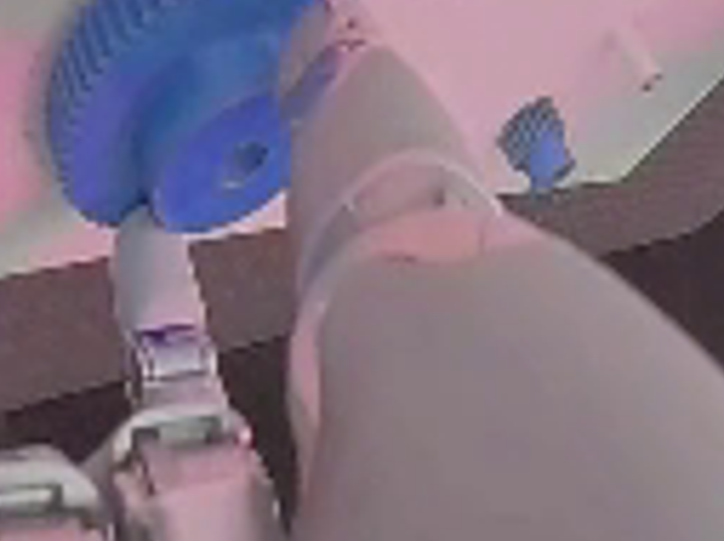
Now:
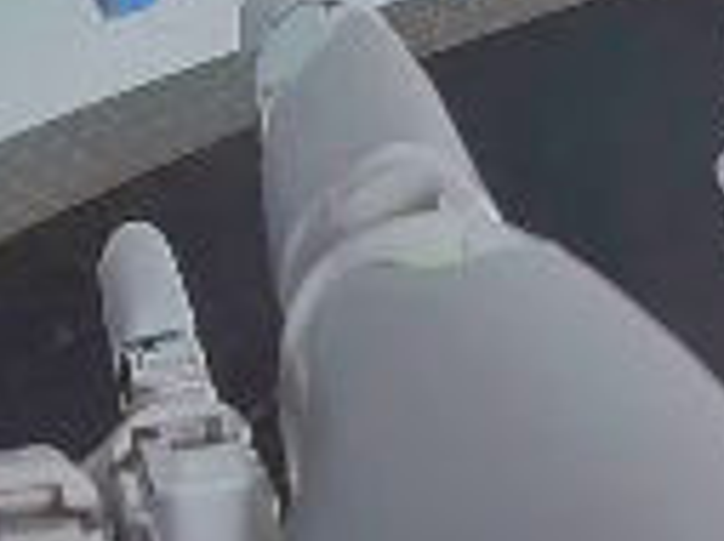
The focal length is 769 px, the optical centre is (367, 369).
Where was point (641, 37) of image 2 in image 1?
out of view
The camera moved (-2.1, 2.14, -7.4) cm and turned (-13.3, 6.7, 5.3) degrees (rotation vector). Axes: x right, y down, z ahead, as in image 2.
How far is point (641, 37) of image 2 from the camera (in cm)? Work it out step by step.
Match in image 1: out of view, so can't triangulate
Depth: about 98.7 cm
